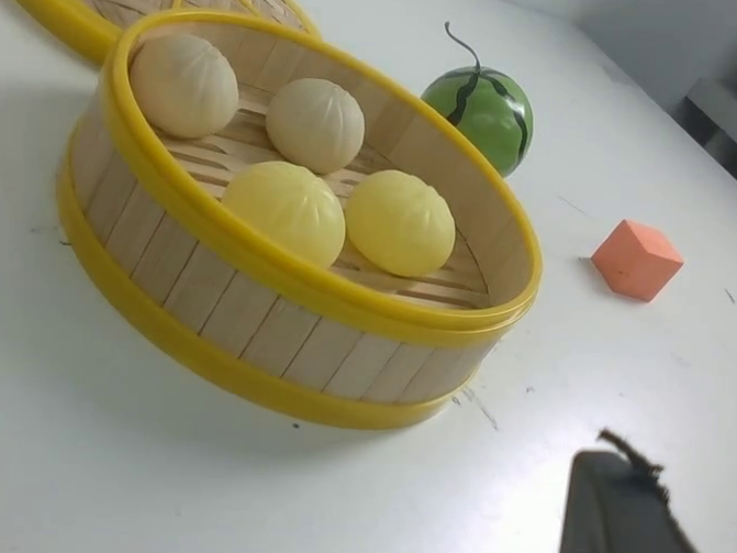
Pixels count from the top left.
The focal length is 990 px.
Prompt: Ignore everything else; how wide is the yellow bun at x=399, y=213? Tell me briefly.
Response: The real width of the yellow bun at x=399, y=213 is roughly 0.054 m.

